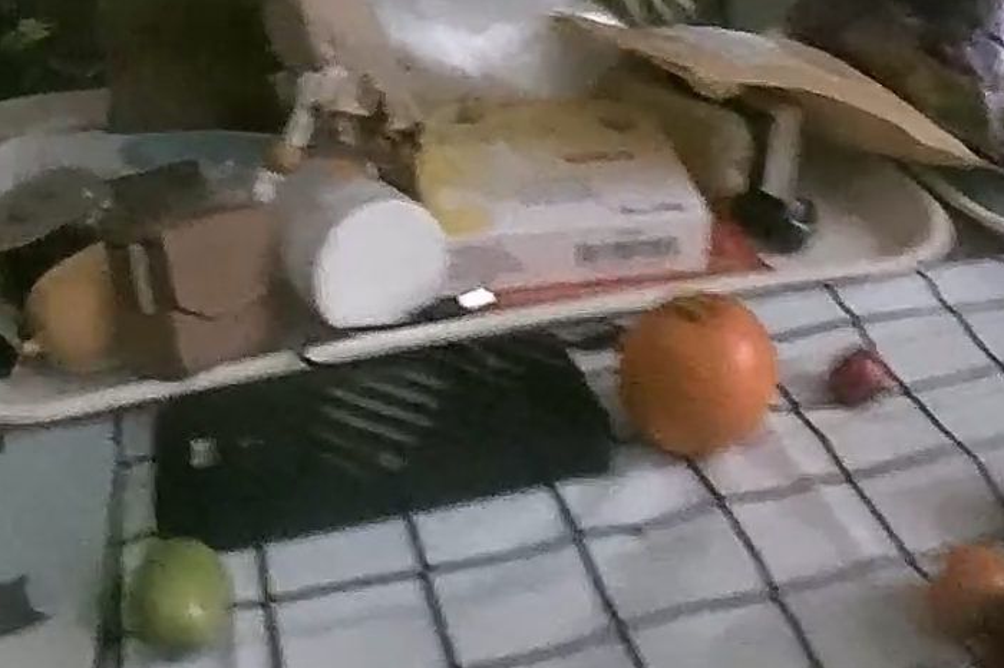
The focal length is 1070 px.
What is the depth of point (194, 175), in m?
0.366
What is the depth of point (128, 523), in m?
0.315
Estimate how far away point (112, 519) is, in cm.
31.0
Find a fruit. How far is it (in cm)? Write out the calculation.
Position in the image: (696, 360)
Edges: (621, 400), (773, 349)
Size in pixels = √((773 - 621)² + (400 - 349)²) = 160 px
Actual size ≈ 5.0 cm
Distance from the camera = focal length × actual size / size in pixels = 1070 × 5.0 / 160 = 33.4 cm
